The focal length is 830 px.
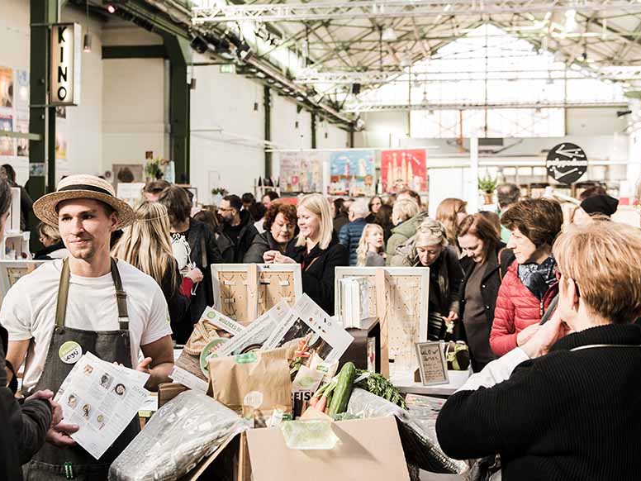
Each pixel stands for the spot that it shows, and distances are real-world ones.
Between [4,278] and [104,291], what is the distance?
3069 mm

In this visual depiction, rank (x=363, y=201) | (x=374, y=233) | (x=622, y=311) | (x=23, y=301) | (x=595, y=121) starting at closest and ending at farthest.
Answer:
(x=622, y=311) → (x=23, y=301) → (x=374, y=233) → (x=363, y=201) → (x=595, y=121)

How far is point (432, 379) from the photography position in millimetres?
3805

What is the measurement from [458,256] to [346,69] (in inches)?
924

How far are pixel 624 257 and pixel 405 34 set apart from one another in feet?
84.8

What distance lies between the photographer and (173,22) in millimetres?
15762

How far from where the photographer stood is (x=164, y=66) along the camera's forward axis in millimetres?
16986

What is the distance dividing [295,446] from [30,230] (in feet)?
32.4

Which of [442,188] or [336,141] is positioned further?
[336,141]

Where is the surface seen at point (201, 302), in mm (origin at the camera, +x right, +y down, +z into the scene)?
(-741, 387, 5127)

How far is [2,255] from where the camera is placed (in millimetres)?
7042

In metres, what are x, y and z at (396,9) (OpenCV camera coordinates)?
(1.34, -4.10, 14.77)

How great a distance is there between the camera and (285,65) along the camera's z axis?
2350 centimetres

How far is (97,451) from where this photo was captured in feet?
7.56

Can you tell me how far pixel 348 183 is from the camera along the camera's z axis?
14.8 metres

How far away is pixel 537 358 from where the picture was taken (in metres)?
1.86

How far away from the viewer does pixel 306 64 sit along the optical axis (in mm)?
23216

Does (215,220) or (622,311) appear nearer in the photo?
(622,311)

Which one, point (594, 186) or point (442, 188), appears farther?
point (442, 188)

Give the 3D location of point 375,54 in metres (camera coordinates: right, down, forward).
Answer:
(1.91, -6.46, 28.95)

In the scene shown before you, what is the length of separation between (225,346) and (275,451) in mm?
520

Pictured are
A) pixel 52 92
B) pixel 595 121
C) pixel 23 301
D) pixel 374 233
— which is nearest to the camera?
pixel 23 301

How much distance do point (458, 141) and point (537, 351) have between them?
100.0 feet
